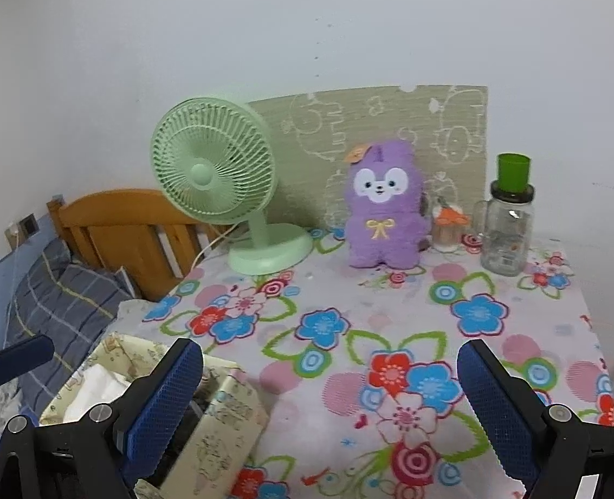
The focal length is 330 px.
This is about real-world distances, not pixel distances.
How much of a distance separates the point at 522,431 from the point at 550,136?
590mm

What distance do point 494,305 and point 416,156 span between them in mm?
303

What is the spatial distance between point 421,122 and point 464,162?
0.351 ft

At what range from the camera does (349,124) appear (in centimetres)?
58.8

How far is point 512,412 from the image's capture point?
6.9cm

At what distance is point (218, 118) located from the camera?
1.417ft

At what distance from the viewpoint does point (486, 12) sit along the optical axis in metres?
0.39

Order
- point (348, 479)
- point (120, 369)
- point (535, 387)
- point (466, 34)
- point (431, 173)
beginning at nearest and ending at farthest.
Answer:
point (348, 479) → point (535, 387) → point (120, 369) → point (466, 34) → point (431, 173)

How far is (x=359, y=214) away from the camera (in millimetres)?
547

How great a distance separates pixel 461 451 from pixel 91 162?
1.19 metres

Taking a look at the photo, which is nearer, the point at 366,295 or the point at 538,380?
the point at 538,380

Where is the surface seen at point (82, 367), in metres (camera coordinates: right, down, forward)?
(-0.265, 0.136, 0.307)

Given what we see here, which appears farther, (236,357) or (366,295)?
(366,295)

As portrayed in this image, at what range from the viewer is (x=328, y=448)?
29.5 centimetres

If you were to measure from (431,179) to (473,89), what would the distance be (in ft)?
0.62

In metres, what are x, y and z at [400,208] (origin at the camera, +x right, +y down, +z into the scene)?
(0.150, -0.066, 0.519)

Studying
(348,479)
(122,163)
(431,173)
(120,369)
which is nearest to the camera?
(348,479)

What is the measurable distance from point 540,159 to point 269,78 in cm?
53.4

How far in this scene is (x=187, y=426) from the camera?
290 millimetres

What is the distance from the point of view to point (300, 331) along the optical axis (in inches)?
17.92

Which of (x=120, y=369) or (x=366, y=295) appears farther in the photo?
(x=366, y=295)

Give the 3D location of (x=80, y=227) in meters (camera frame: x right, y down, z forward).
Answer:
(-0.878, -0.085, 1.075)

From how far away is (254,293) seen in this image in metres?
0.55
